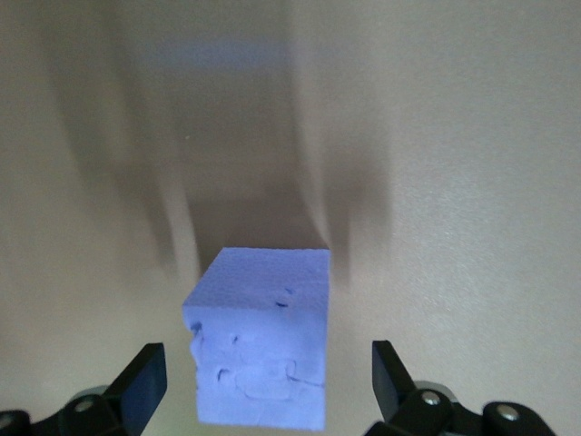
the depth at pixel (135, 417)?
It's 120 mm away.
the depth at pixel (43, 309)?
It's 230 mm away.
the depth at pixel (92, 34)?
It's 171 mm away.
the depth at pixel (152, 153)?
It's 186 mm away.
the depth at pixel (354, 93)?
It's 162 mm away.
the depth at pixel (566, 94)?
It's 151 mm away.
